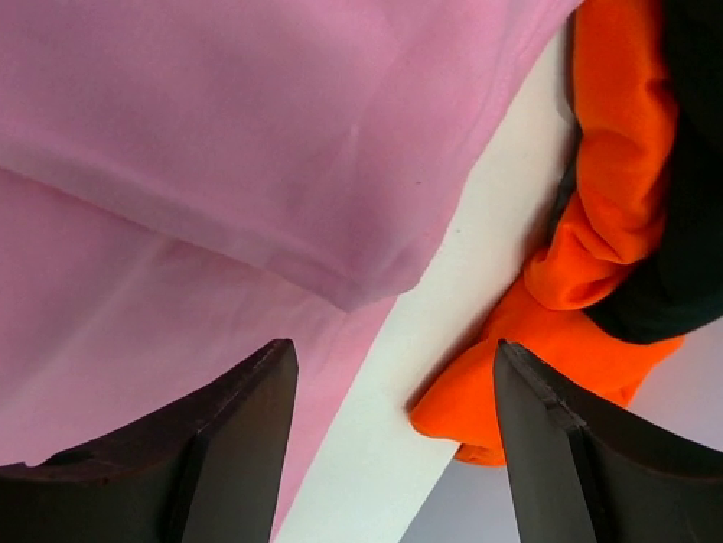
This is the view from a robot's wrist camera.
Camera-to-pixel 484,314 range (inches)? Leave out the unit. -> 11.4
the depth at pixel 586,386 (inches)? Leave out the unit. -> 11.3
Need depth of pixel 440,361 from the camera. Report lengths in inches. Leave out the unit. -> 11.3
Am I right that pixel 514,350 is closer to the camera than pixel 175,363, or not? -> yes
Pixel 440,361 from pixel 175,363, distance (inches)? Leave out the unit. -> 6.0
